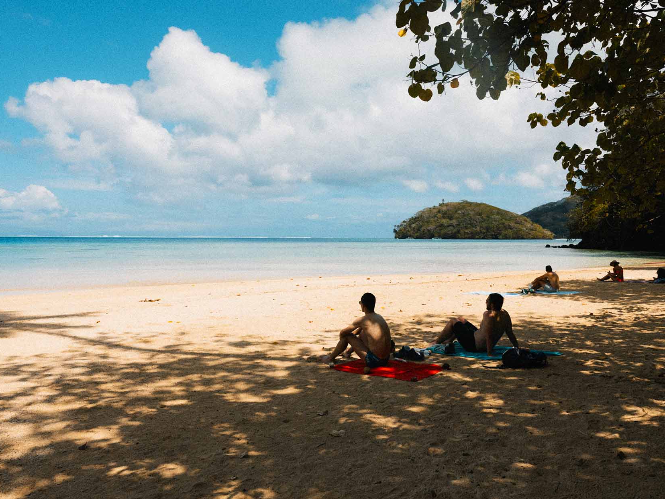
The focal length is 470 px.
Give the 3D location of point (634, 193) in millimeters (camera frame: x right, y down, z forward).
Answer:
(5483, -1018, 8478)

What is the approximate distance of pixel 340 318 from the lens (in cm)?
1258

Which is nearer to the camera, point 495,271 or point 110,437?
point 110,437

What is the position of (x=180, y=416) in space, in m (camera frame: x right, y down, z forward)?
(-1.81, 1.98, 5.54)

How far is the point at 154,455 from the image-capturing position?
179 inches

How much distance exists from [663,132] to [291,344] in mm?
7650

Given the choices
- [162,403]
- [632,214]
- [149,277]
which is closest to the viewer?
[162,403]

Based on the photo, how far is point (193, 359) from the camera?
27.1ft

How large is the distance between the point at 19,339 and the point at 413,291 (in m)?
13.2

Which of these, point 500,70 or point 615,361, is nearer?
point 500,70

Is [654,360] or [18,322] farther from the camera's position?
[18,322]

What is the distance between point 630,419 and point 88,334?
33.8 feet

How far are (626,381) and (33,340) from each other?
11.1 meters

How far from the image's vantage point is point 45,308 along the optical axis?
14849 millimetres

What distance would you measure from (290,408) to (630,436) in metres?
3.70

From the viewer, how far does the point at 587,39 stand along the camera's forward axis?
575cm

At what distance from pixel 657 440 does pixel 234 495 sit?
13.6 ft

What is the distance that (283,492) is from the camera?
3868 mm

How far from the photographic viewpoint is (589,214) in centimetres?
2041

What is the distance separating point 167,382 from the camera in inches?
272

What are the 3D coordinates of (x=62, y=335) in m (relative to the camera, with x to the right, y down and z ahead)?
(-6.04, 1.93, 10.47)

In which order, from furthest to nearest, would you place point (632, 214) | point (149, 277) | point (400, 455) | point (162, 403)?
1. point (149, 277)
2. point (632, 214)
3. point (162, 403)
4. point (400, 455)

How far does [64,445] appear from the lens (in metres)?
4.75
